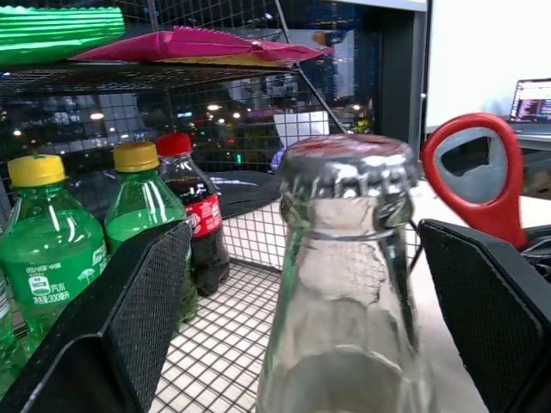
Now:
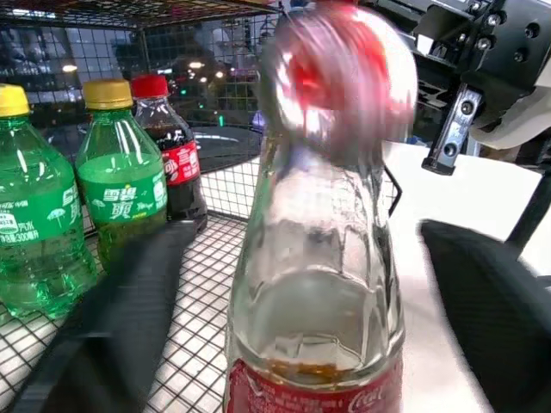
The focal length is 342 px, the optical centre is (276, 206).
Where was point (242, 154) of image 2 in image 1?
[262, 199]
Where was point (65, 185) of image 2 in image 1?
[94, 245]
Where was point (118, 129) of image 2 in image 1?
[145, 189]
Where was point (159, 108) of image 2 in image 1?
[183, 165]
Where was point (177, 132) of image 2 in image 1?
[200, 186]
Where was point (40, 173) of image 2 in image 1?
[72, 234]
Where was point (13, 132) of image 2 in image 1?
[49, 198]
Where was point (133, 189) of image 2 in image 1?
hidden
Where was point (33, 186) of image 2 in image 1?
[65, 248]
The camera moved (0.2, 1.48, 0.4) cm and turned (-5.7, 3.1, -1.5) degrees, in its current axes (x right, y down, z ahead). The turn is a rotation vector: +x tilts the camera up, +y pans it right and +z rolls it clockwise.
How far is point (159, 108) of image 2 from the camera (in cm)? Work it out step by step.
In image 1: (183, 165)
Lens distortion: small
Without the rotation = (183, 165) rotated by (5.7, -3.1, 1.5) degrees = (163, 126)
Parallax in y = 126 - 108 = 18 px
Pixels from centre = 126 - 206 = -80 px
Depth = (focal length · move down - pixels from centre · move ahead) / parallax = (342 · 1.48 - (-80) · 0.4) / 18 = (506.16 - (-32)) / 18 = 538.16 / 18 = 29.9 cm
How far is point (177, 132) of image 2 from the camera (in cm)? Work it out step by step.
In image 1: (200, 186)
Lens distortion: small
Without the rotation = (200, 186) rotated by (5.7, -3.1, 1.5) degrees = (180, 149)
Parallax in y = 149 - 132 = 17 px
Pixels from centre = 149 - 206 = -57 px
Depth = (focal length · move down - pixels from centre · move ahead) / parallax = (342 · 1.48 - (-57) · 0.4) / 17 = (506.16 - (-22.8)) / 17 = 528.96 / 17 = 31.1 cm
